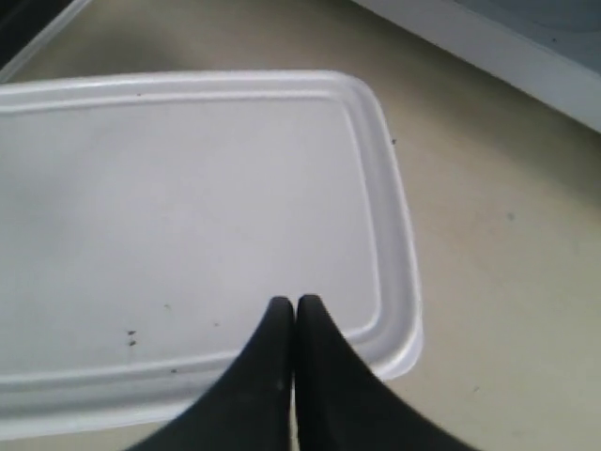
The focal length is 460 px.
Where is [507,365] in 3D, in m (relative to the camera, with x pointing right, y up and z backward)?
(0.102, -0.078, -0.228)

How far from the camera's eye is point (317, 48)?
30.3 cm

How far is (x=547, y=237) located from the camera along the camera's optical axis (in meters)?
0.258

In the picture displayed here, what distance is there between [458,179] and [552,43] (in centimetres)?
8.6

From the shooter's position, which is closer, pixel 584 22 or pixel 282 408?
pixel 282 408

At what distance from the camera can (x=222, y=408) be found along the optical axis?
2.73 inches

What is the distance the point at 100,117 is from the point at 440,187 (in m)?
0.183

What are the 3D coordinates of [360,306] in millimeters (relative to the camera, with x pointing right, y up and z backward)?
(30, -50, -230)

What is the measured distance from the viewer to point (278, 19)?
0.311 m

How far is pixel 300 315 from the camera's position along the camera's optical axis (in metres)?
0.103

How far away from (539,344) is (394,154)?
0.124m

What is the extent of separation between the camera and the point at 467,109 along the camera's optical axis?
11.44 inches

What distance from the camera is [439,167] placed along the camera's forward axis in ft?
0.892

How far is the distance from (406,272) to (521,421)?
0.277 feet

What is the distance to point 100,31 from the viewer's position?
0.969 ft

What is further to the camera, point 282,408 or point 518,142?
point 518,142

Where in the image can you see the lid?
[189,208]
